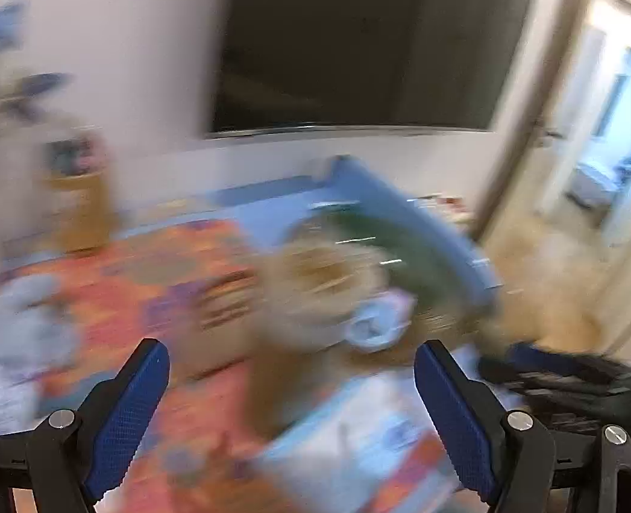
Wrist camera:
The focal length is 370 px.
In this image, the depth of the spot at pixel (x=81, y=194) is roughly 373 mm.
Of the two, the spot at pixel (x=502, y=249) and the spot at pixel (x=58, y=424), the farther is the spot at pixel (x=502, y=249).
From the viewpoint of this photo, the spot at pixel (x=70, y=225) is 387 mm away.
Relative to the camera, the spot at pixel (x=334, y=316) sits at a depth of 206 mm.
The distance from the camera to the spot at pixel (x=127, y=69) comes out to 394 mm.
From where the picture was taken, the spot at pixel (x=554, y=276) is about 2431 mm away.
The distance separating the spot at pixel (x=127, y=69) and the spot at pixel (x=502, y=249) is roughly 2537 mm.
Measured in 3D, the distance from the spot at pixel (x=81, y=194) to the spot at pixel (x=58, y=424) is 395 mm.
